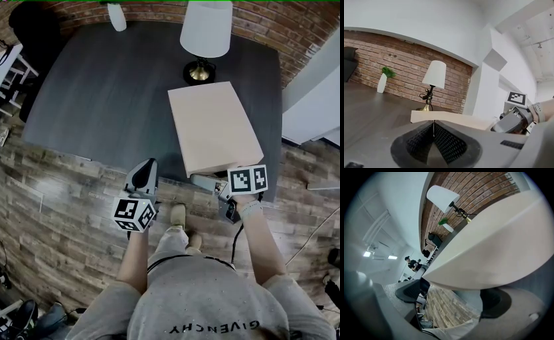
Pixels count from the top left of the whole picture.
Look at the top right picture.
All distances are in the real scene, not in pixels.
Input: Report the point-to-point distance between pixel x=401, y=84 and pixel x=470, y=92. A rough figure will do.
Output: Roughly 0.90 m in a straight line.
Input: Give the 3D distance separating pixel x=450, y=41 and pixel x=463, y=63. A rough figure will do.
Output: Approximately 0.37 m.
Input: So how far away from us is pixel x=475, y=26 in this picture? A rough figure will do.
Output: Close to 1.11 m.
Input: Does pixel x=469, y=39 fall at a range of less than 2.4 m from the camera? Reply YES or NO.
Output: YES
